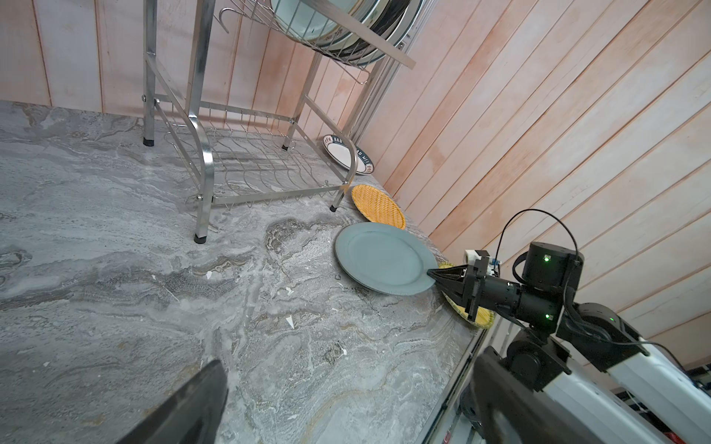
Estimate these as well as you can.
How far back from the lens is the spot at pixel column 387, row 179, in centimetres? 92.7
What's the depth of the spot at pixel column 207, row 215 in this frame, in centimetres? 34.9
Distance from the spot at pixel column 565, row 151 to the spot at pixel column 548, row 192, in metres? 0.095
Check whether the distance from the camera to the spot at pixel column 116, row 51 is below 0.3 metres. Nope.
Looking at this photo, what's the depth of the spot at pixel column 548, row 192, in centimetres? 64.0
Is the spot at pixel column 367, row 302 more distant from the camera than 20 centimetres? Yep.
